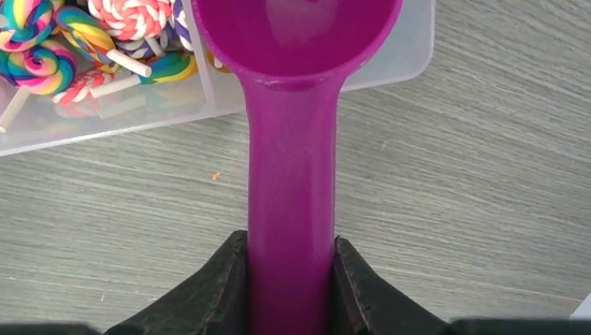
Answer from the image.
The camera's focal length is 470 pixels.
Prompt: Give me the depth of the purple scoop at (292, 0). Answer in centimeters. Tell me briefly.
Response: Looks like 11.8 centimeters.

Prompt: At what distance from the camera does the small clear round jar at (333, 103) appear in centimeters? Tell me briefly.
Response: I can't see the small clear round jar here.

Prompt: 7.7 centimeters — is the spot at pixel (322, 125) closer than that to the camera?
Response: No

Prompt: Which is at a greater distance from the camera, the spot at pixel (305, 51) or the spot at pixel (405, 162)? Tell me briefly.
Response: The spot at pixel (405, 162) is further away.

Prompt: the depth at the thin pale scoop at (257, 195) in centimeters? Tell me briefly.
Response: I don't see the thin pale scoop anywhere in the frame.

